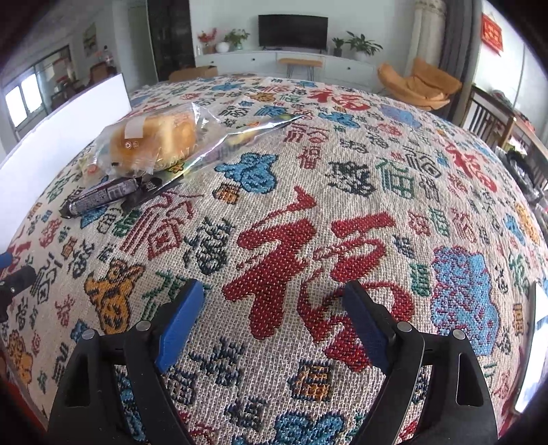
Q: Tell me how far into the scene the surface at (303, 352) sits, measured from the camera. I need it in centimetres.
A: The depth is 9.5 centimetres.
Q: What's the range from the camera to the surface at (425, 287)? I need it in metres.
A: Its depth is about 0.112 metres.
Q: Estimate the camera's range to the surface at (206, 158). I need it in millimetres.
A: It's 177 millimetres away.
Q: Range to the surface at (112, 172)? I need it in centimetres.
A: The surface at (112, 172) sits about 15.2 centimetres away.
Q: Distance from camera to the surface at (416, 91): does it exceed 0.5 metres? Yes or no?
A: yes
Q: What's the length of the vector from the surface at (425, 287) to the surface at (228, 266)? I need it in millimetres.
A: Estimated: 134 millimetres.
